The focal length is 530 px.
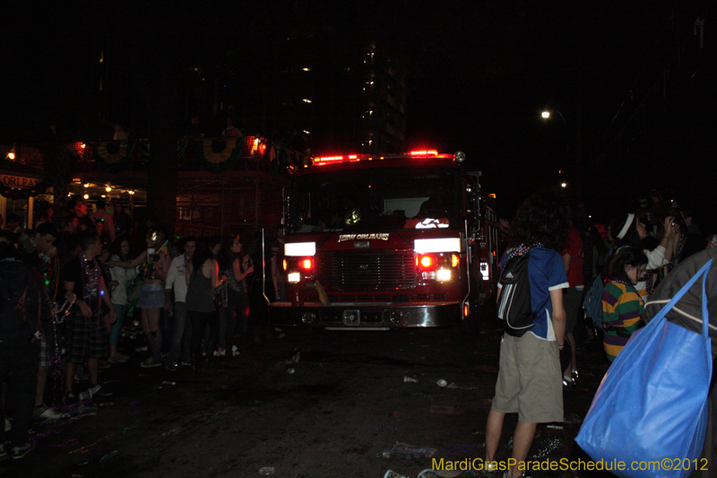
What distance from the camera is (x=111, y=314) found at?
6.06 m

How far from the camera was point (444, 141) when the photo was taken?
35.4m

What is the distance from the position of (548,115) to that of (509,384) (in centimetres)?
2060

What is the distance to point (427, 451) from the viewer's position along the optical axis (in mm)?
4180

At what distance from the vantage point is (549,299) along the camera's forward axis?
140 inches

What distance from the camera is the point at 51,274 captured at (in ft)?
18.9

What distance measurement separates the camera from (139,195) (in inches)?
725

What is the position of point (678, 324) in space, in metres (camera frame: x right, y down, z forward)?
(1.38, 0.37, 2.27)

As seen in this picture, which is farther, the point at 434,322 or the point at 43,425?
the point at 434,322

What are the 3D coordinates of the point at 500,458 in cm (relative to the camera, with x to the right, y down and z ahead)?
(111, 171, 409)

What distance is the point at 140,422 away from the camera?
4.95 m

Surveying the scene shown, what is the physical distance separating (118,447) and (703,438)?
163 inches

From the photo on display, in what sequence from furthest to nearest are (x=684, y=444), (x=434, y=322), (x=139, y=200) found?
(x=139, y=200)
(x=434, y=322)
(x=684, y=444)

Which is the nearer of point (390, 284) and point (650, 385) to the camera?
point (650, 385)

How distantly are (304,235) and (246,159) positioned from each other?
746 cm

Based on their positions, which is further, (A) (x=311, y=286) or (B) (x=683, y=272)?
(A) (x=311, y=286)

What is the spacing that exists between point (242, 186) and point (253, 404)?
1047 centimetres

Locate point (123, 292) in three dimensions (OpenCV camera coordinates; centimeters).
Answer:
(-330, 76, 738)

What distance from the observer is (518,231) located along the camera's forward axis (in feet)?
12.3

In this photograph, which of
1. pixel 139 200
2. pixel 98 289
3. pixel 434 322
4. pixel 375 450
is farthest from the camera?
pixel 139 200

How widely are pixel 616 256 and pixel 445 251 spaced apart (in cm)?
323

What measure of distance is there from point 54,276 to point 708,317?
19.6 feet

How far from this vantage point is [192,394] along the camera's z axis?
589 cm
